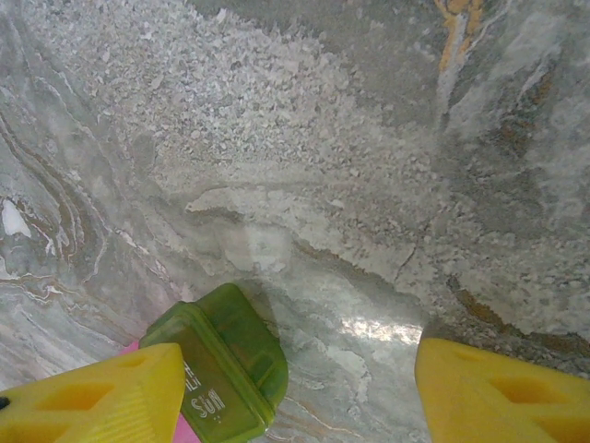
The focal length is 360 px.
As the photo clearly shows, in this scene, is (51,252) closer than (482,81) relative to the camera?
No

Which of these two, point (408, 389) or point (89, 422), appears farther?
point (408, 389)

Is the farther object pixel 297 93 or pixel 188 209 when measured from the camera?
pixel 188 209

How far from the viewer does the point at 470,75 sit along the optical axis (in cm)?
7.4

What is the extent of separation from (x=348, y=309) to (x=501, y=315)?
0.038 meters

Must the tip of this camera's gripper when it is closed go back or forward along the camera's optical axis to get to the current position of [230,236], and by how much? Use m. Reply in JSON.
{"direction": "forward", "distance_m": 0.019}

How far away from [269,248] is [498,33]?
0.247ft

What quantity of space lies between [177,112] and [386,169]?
0.215ft

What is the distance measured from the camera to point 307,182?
96 millimetres

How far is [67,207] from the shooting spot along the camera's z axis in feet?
0.480

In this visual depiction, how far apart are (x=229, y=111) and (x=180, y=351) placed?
66mm

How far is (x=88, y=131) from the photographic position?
12.9cm

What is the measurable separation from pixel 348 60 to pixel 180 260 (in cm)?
8.4

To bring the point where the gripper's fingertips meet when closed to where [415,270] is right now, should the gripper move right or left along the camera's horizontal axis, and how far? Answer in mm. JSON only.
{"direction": "right", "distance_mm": 29}

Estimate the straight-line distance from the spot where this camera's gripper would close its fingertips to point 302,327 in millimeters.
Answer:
16

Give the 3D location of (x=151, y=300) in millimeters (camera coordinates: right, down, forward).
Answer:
(-55, 30, 138)

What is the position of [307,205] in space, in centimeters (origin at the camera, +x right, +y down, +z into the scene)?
(0.3, -0.4, 9.8)

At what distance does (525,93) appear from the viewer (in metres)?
0.070

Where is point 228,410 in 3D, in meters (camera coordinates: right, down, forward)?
(-0.019, 0.051, 0.097)

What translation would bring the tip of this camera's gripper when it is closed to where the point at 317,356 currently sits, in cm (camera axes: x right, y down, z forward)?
(0.5, 0.6, 1.7)

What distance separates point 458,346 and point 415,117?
0.054m

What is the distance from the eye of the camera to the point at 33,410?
61 mm

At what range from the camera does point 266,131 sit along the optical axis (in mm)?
98

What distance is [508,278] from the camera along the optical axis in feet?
0.264

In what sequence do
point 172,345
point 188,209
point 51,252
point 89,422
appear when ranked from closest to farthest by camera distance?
1. point 89,422
2. point 172,345
3. point 188,209
4. point 51,252

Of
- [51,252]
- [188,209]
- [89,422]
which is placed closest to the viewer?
[89,422]

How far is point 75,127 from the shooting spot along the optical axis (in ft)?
0.433
